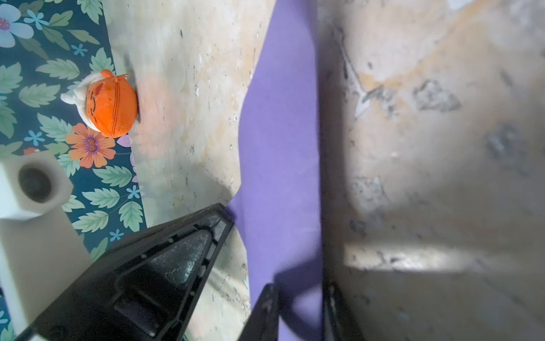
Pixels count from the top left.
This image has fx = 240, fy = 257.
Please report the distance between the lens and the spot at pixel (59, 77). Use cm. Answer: About 60.1 cm.
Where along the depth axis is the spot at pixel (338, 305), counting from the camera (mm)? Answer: It's 79 mm away.
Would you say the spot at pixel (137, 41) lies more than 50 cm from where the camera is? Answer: No.
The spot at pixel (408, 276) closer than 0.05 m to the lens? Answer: No.
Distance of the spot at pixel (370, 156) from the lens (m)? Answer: 0.071 m or so.
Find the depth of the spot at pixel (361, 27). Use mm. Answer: Somewhere near 66 mm.
